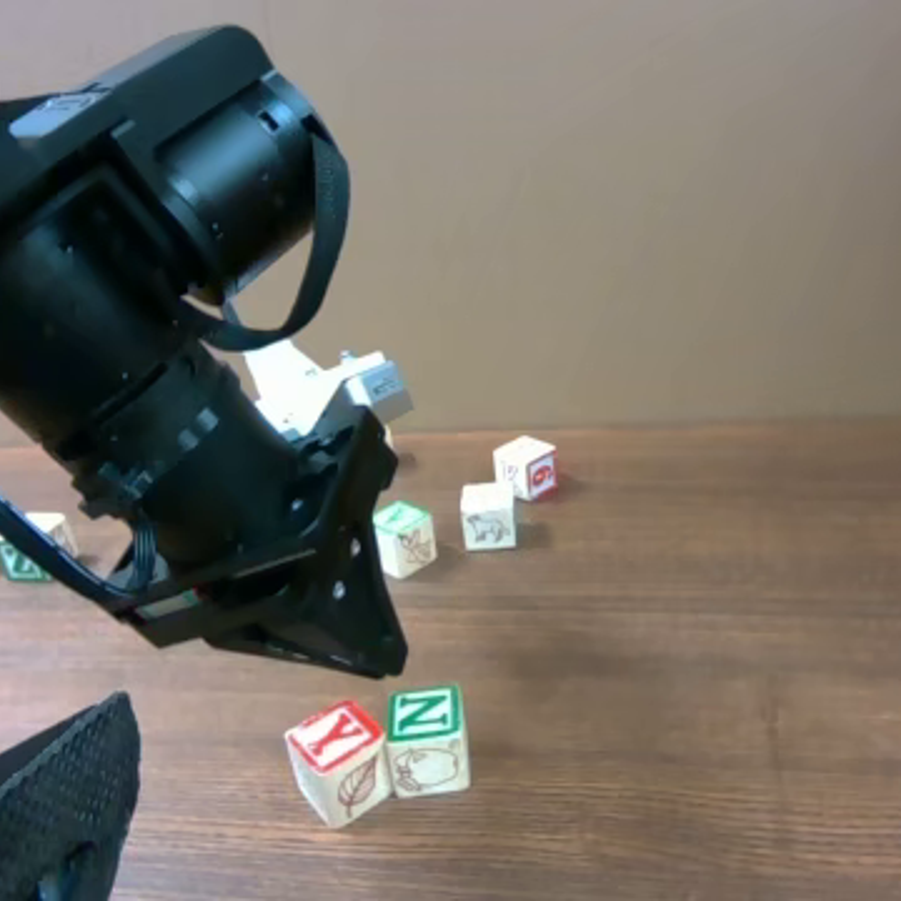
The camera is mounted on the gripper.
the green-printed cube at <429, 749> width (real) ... 0.03 m
